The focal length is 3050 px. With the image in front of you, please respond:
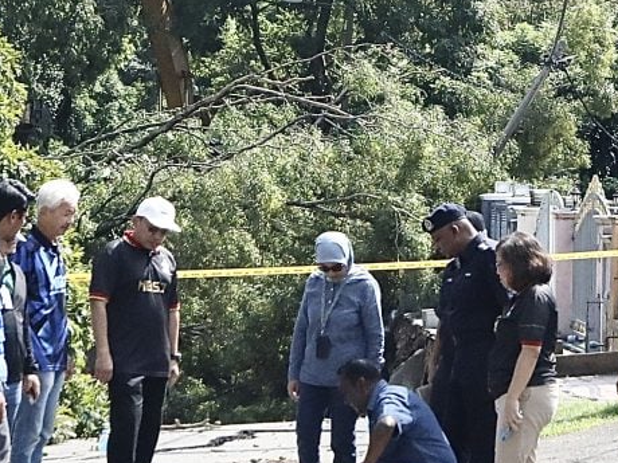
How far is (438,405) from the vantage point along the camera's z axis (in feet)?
54.9

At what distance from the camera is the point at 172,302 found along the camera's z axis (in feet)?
57.9

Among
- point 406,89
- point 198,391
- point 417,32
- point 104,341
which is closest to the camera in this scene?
point 104,341

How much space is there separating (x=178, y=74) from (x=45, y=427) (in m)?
39.6

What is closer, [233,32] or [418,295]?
[418,295]

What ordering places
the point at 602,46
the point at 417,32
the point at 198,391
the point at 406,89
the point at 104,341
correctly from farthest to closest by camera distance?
the point at 602,46 > the point at 417,32 > the point at 406,89 > the point at 198,391 > the point at 104,341

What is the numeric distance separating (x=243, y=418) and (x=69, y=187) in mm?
23537

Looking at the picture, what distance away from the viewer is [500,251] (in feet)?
48.8

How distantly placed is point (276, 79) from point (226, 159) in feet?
28.2

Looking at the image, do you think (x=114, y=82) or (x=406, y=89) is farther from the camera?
(x=114, y=82)

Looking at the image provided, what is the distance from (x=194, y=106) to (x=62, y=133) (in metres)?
20.2

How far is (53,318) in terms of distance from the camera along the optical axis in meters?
16.9

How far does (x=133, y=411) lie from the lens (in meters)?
17.1

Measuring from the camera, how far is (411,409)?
53.2 ft

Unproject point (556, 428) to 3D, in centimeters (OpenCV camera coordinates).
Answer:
(202, 161, 2494)

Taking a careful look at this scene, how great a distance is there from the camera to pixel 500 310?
16.3 meters

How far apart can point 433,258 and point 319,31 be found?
80.6 ft

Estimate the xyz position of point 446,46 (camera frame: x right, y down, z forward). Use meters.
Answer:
(2.82, -3.80, 62.56)

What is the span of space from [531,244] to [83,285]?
49.6 feet

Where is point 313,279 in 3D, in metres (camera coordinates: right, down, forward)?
(0.03, 0.28, 17.98)

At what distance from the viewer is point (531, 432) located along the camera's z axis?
583 inches

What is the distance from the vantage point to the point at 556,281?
37105 mm

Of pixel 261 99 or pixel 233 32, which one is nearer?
pixel 261 99
